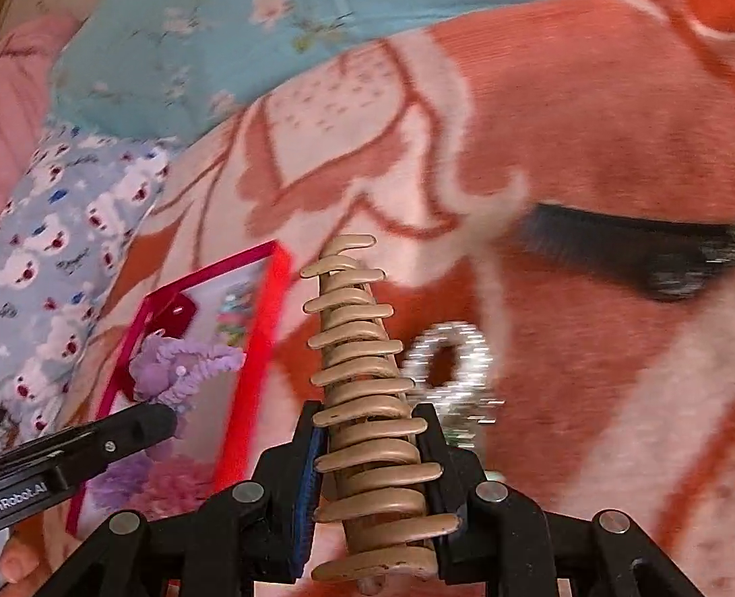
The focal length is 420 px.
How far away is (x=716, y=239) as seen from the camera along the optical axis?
16.2 cm

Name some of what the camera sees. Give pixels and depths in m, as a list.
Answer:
- black comb (640, 241): 0.195 m

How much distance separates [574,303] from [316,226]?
0.813 ft

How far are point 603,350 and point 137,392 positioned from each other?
0.248 meters

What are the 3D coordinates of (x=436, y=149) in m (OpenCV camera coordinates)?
(0.063, -0.137, 0.363)

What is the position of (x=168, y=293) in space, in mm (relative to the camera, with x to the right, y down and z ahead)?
(-216, -6, 416)

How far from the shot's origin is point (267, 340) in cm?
31.3

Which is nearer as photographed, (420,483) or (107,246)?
(420,483)

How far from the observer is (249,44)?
46.1cm

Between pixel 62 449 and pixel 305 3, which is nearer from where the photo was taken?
pixel 62 449

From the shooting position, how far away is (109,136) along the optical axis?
0.617 meters

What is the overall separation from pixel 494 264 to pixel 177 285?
1.077 ft

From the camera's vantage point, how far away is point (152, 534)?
0.065 metres

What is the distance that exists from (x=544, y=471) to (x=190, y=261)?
0.453 meters

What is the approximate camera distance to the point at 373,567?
67 mm

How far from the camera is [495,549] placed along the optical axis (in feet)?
0.213

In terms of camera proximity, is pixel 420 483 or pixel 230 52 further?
pixel 230 52

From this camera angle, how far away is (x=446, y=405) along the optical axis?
21.2 cm
